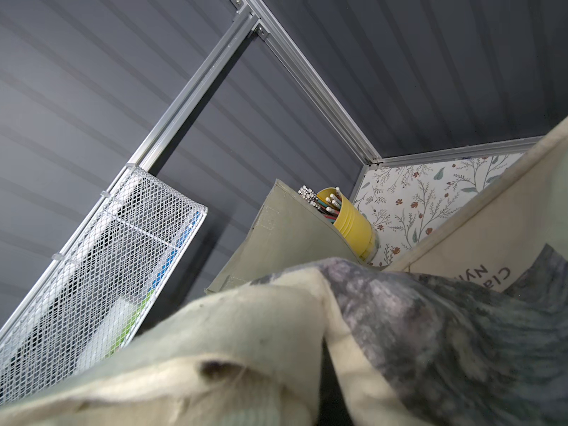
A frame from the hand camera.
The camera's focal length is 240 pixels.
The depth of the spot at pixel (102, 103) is 39 centimetres.
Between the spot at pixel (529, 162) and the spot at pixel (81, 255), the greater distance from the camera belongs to the spot at pixel (81, 255).
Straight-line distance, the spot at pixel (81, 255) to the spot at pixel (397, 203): 56 centimetres.
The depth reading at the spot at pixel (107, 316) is 33 centimetres.
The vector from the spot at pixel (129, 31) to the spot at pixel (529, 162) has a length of 53 centimetres.
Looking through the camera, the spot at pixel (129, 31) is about 40 centimetres away.
